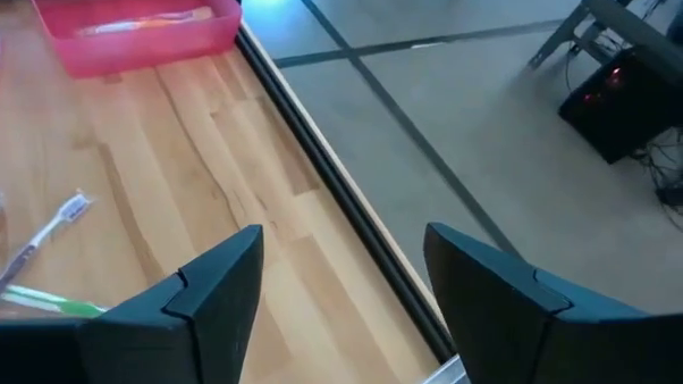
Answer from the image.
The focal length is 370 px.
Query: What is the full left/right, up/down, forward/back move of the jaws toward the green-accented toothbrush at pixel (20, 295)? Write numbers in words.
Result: Eleven inches left, six inches down, seven inches forward
